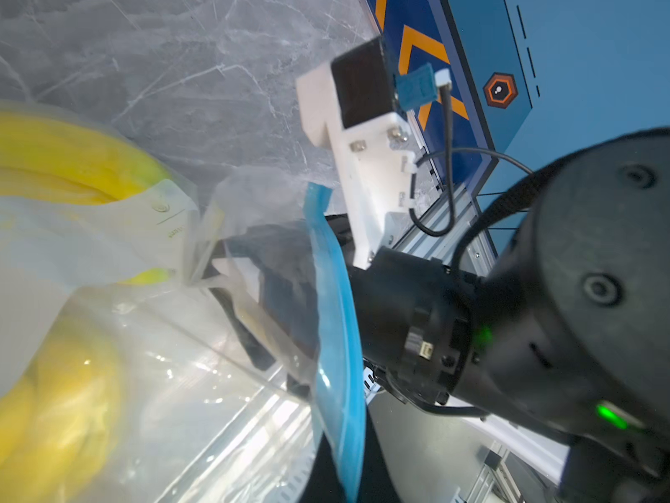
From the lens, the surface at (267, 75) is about 32.8 cm away.
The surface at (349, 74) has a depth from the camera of 12.4 cm.
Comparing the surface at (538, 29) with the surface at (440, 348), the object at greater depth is the surface at (538, 29).
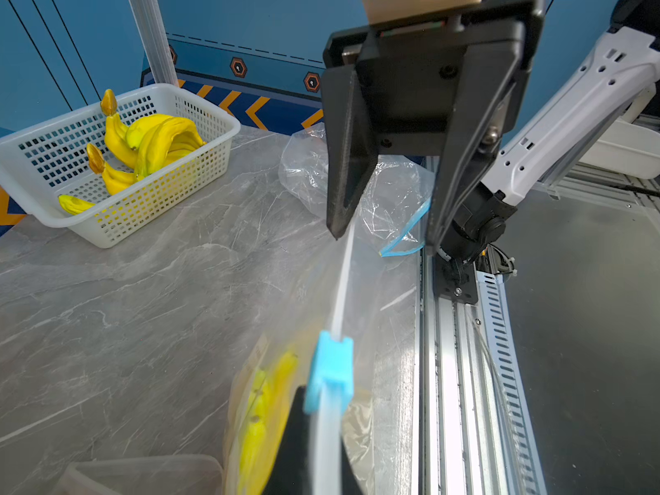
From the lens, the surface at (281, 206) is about 55.7 cm away.
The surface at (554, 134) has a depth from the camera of 36.6 cm.
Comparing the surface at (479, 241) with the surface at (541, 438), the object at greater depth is the surface at (479, 241).
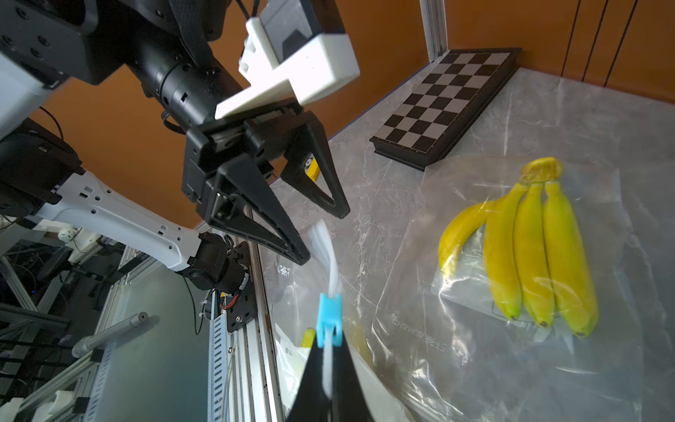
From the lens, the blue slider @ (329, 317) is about 9.3 cm away.
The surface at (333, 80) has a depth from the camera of 12.2 cm.
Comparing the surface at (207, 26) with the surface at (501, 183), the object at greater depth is the surface at (501, 183).
